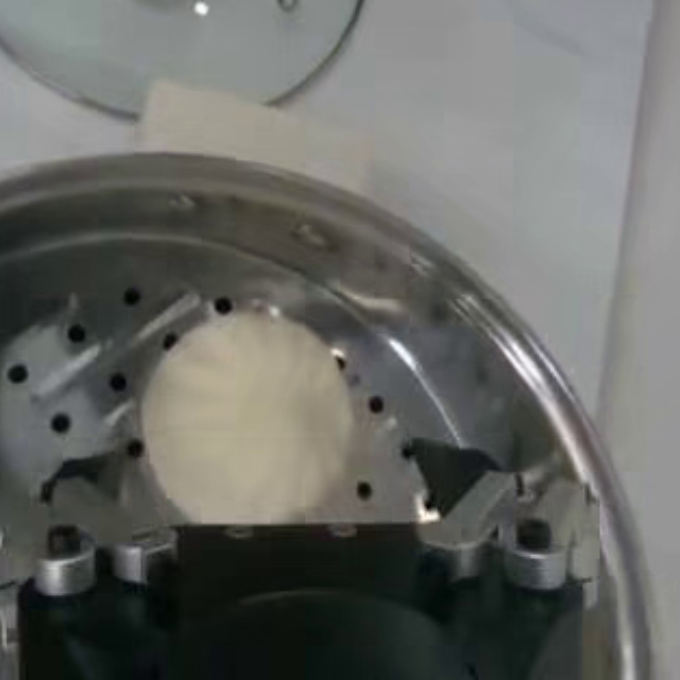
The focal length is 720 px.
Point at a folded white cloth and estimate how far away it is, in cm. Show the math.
Location: (258, 126)
Edge pixels: (143, 112), (370, 159)
Size in pixels = √((370 - 143)² + (159 - 112)²) = 232 px
Actual size ≈ 7.8 cm
Distance from the camera = focal length × actual size / size in pixels = 720 × 7.8 / 232 = 24.2 cm
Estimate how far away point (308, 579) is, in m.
0.149
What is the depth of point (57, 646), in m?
0.133
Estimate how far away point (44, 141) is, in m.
0.423
